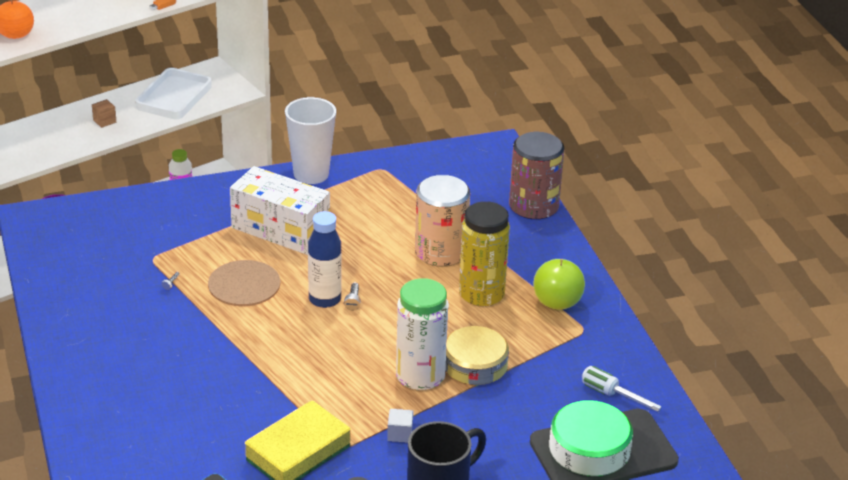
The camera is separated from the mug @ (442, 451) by 2.07 m.
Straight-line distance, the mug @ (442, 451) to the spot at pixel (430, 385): 0.15 m.
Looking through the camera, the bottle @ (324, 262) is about 2.29 m away.
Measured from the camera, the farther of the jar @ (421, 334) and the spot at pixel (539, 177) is the spot at pixel (539, 177).
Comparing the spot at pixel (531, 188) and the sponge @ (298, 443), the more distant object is the spot at pixel (531, 188).
